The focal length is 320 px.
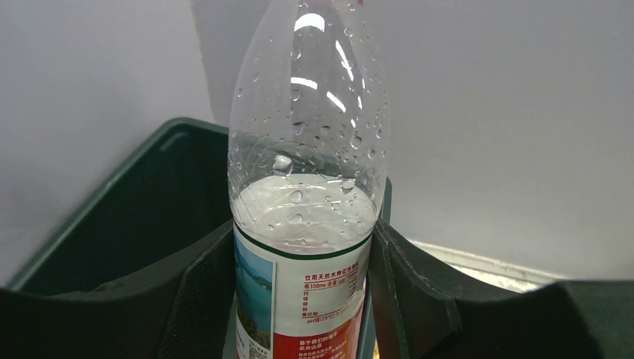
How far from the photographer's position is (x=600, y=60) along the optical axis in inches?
15.02

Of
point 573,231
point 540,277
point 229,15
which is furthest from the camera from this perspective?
point 540,277

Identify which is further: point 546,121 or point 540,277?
point 540,277

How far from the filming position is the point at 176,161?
386mm

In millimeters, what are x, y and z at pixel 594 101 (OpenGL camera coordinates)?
(357, 107, -416)

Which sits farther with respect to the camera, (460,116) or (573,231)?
(573,231)

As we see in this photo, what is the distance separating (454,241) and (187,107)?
58.4 cm

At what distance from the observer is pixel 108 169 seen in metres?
0.327

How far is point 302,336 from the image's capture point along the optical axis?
0.397 ft

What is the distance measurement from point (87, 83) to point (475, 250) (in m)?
0.727

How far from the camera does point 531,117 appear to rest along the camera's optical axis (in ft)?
1.480

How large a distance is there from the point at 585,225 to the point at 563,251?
9.1cm

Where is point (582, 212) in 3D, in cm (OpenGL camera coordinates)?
(46.1, -5.1, -56.4)

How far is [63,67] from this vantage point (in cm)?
25.1

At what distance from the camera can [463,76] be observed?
428 mm

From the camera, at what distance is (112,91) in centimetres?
31.0

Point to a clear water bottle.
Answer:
(306, 134)

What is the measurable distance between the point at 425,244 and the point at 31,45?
698 mm
